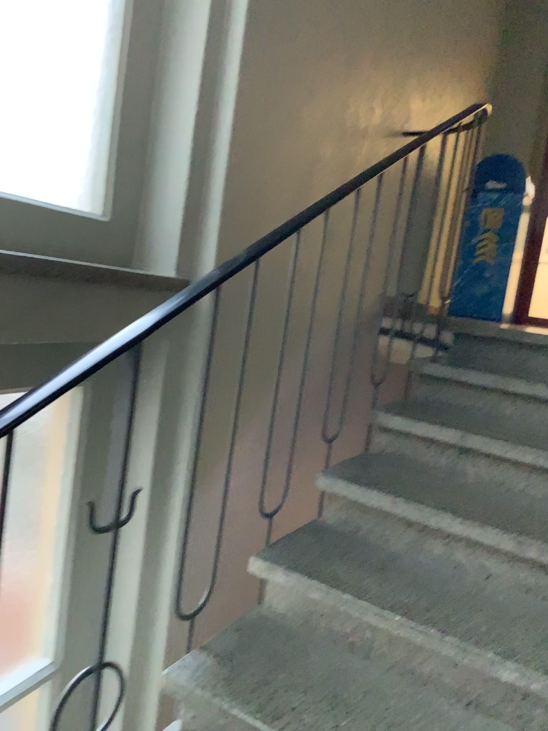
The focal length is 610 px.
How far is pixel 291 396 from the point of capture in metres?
2.45

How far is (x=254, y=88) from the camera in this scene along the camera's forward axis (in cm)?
181

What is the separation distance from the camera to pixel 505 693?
1292 millimetres

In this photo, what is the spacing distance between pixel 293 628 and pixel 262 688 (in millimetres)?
228

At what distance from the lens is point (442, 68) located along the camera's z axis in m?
3.57

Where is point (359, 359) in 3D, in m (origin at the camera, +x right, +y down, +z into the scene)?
(0.44, 0.01, 3.12)

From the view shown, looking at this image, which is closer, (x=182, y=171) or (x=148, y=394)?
(x=182, y=171)

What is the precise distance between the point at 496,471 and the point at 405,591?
56 cm

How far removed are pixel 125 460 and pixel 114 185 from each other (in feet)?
2.58

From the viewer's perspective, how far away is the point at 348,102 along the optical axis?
7.97 feet

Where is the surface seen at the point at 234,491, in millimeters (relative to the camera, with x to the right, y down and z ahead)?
(-136, 466, 2125)

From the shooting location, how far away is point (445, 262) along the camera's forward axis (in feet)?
8.75

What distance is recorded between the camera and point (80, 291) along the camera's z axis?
1352mm

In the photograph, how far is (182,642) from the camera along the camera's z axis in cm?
186

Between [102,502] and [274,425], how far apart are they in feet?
3.21

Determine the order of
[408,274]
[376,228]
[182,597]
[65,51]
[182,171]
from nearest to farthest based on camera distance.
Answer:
1. [65,51]
2. [182,171]
3. [182,597]
4. [376,228]
5. [408,274]

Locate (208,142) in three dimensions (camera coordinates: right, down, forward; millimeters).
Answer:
(-181, -600, 1703)

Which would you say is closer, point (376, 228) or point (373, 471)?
point (373, 471)

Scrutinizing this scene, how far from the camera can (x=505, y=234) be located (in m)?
4.05

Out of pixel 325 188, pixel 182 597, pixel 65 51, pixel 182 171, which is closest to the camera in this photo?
pixel 65 51

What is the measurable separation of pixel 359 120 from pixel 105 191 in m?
1.37

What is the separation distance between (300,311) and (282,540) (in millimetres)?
870

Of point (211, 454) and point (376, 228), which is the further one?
point (376, 228)
